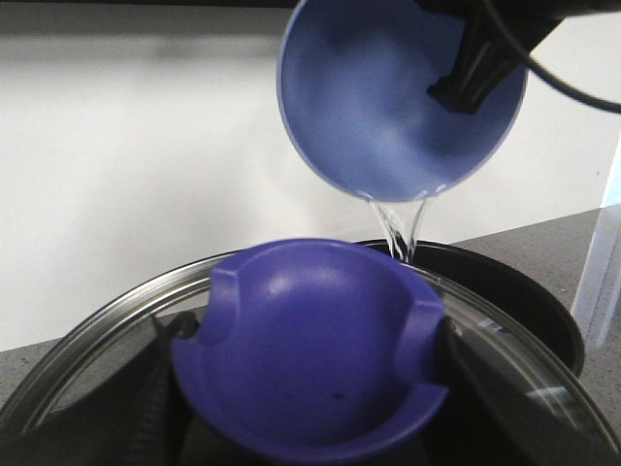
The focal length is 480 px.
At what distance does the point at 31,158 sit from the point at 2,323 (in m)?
0.16

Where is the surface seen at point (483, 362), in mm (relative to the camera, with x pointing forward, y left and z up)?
(95, -34, -29)

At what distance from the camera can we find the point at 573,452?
67 mm

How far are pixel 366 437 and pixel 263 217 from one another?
0.44 meters

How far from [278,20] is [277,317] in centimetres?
39.3

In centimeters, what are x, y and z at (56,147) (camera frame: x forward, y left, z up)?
(40.5, 21.3, 5.6)

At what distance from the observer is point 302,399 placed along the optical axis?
102 millimetres

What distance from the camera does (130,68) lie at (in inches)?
16.04

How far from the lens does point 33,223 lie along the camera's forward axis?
42.0cm

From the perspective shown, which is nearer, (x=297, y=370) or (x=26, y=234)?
(x=297, y=370)

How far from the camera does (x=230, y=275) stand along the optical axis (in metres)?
0.11

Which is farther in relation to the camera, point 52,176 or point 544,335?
point 52,176

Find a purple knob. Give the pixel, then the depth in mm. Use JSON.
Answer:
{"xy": [310, 350], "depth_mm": 111}

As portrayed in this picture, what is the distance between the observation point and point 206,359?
100 millimetres

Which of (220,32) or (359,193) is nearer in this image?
(359,193)

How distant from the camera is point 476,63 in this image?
9.11 inches

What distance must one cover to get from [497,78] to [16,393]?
0.781ft

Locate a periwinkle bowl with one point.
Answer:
(388, 97)

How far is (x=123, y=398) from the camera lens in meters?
0.08
